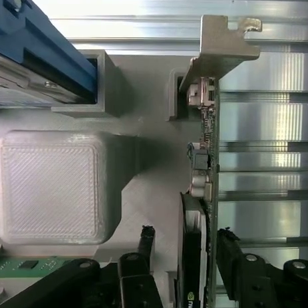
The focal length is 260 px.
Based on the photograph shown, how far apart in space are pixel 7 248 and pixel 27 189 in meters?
0.182

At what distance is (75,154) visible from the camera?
0.207 feet

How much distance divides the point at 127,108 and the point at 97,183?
0.145 m

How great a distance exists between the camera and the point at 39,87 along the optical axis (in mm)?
125

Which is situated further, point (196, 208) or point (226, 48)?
point (196, 208)

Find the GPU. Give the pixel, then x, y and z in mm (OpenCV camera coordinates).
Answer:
[194, 245], at (20, 46, 129)

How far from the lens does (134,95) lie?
20.2 centimetres

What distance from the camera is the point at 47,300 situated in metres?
0.080

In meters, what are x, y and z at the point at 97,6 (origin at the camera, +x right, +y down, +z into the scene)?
(-0.044, -0.114, 0.206)

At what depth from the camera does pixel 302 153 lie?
20.4 cm

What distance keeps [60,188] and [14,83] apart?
7.4 centimetres

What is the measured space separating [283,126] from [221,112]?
0.052 metres

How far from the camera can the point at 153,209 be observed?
0.679 feet

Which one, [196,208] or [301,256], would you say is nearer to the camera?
[196,208]

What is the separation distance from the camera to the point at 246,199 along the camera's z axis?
0.685 feet

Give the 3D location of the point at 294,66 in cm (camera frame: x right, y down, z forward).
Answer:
(11.2, -7.0, 20.0)

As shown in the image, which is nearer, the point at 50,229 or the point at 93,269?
the point at 50,229

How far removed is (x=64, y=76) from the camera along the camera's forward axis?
125mm
